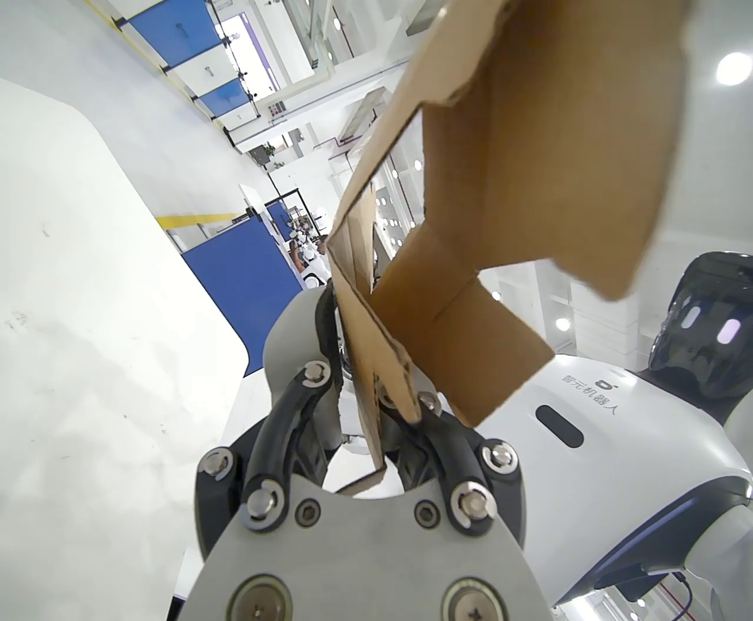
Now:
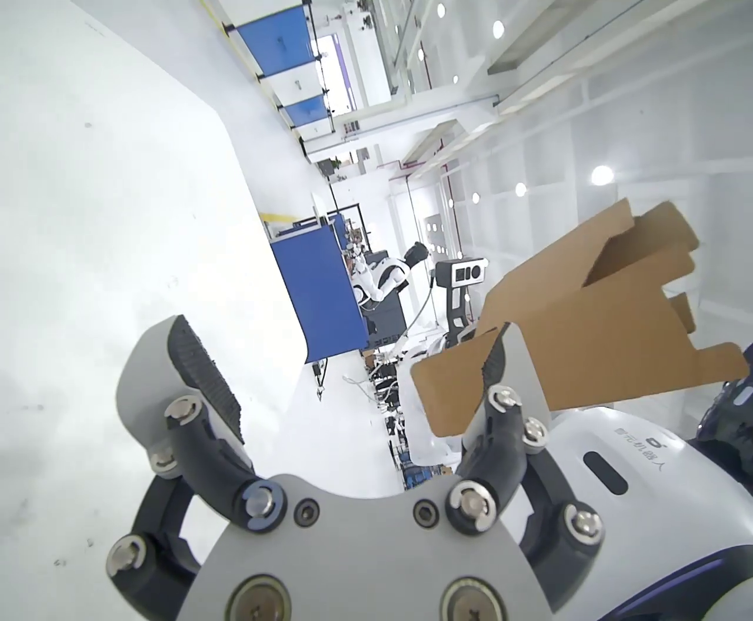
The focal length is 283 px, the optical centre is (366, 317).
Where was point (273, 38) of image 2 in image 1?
[171, 26]
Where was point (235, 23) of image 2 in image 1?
[125, 16]
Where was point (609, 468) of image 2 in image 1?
[562, 421]
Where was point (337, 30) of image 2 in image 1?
[244, 8]
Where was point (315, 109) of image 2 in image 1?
[233, 95]
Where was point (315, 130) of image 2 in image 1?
[238, 118]
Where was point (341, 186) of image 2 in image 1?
[280, 173]
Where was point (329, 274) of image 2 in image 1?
[267, 270]
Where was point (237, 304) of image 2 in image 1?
[130, 325]
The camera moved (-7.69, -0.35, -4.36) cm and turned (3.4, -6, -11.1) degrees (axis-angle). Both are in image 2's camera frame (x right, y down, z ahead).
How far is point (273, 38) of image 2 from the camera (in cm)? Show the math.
Match in image 1: (171, 26)
Lens distortion: too large to triangulate
Estimated depth ≈ 357.0 cm
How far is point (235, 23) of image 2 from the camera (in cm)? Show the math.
Match in image 1: (125, 16)
Lens distortion: too large to triangulate
Estimated depth ≈ 316.5 cm
